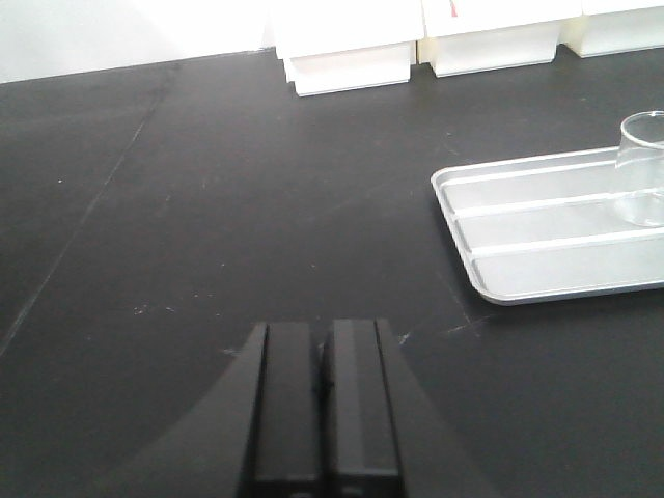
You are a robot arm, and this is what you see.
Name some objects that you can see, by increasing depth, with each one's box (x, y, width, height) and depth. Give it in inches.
- clear glass cup: [612, 111, 52, 116]; 13.0 in
- silver metal tray: [432, 147, 232, 158]; 13.4 in
- white plastic bin: [272, 0, 151, 95]; 21.1 in
- white plastic bin: [562, 0, 102, 57]; 21.1 in
- white plastic bin: [418, 0, 163, 77]; 21.3 in

